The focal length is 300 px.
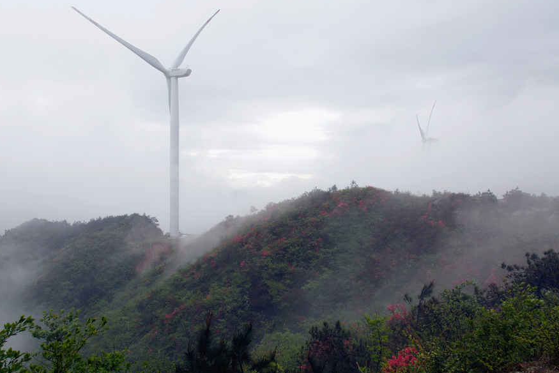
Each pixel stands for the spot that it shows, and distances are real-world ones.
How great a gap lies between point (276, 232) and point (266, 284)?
4944mm

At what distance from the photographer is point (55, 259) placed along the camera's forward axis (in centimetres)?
3011

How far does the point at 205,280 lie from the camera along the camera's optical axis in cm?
2055

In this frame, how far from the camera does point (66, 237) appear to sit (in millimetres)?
35956

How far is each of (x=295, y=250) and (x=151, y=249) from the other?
58.6ft

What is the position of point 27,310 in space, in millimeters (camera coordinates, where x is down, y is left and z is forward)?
(10755, 21733, 25734)

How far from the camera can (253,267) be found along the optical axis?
19873 millimetres

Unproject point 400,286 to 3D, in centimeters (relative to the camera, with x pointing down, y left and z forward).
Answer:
(556, -671, 1654)

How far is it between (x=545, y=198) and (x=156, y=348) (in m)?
26.5

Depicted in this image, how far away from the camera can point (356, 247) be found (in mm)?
20183

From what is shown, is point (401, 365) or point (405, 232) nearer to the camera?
point (401, 365)

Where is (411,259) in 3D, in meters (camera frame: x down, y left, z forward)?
(4.44, -7.97, 18.03)

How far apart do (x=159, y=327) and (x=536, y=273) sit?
1835cm

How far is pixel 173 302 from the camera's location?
18.9 meters

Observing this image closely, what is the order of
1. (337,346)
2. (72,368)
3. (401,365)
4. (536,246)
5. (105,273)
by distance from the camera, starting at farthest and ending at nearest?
(105,273) > (536,246) > (337,346) > (401,365) > (72,368)

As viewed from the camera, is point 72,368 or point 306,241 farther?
point 306,241

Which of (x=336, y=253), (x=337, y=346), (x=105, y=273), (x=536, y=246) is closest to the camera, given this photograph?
(x=337, y=346)

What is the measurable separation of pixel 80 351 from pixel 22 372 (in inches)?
751

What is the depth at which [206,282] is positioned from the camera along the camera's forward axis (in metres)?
20.3

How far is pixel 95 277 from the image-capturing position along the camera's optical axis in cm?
2779

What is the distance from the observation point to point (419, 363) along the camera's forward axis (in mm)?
6022

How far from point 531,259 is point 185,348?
16240mm

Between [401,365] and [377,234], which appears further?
[377,234]
